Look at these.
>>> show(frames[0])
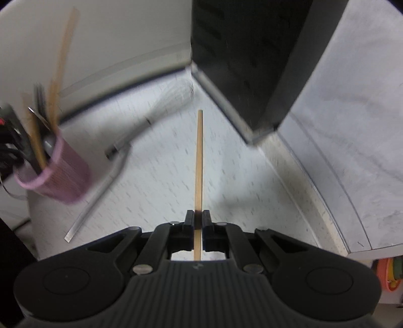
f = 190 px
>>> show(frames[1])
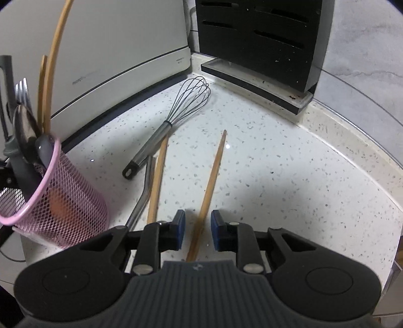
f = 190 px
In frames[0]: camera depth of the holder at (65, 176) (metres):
0.196
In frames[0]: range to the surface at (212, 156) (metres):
0.290
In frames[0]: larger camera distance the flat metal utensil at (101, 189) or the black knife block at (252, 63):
flat metal utensil
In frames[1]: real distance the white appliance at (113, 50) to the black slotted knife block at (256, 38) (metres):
0.194
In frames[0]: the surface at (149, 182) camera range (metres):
0.270
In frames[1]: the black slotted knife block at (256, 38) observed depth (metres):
0.159
